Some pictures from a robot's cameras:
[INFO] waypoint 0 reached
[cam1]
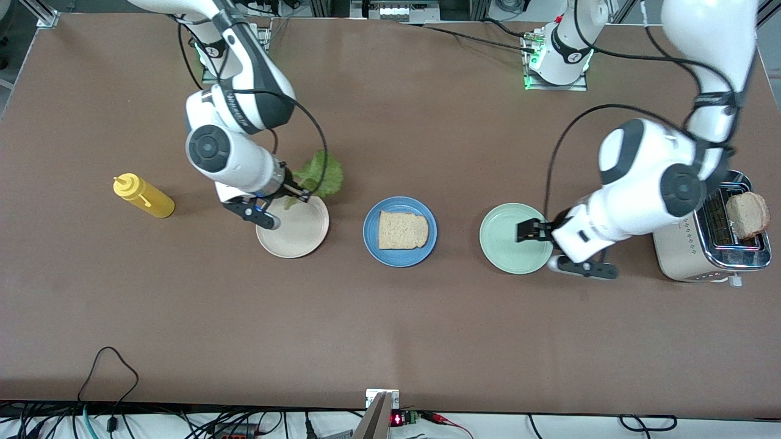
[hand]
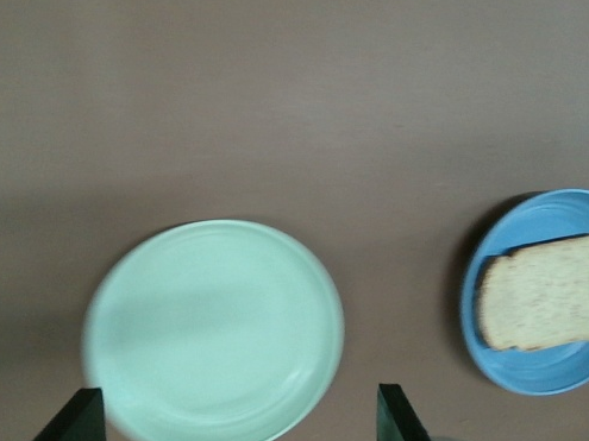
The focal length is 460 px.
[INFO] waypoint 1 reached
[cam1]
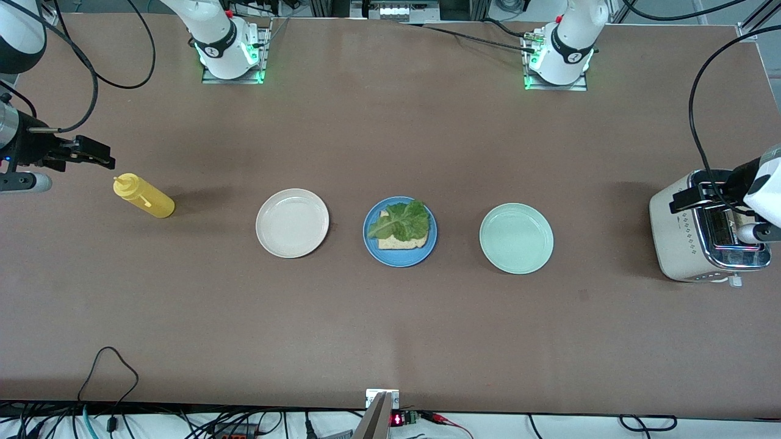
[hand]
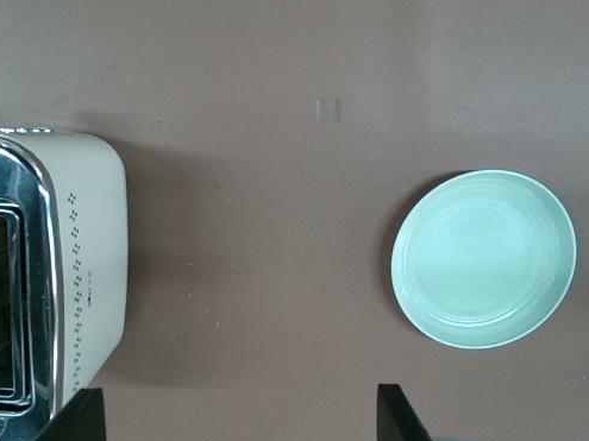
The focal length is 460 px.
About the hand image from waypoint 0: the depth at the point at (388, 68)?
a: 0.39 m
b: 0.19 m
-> a
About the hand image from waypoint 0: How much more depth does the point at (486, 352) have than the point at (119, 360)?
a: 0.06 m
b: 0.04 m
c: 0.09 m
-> c
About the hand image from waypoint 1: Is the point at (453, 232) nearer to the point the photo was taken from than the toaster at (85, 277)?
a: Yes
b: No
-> b
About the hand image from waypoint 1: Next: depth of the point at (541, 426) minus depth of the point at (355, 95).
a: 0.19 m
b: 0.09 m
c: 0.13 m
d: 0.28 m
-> b
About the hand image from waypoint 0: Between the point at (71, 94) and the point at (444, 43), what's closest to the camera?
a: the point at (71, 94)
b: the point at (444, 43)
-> a
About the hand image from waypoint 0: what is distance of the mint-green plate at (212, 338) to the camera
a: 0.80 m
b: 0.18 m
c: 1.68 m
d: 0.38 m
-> d
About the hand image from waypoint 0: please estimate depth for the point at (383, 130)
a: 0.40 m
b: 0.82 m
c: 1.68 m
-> a
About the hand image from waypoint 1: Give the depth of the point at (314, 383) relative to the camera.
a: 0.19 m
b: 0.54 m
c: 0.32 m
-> b
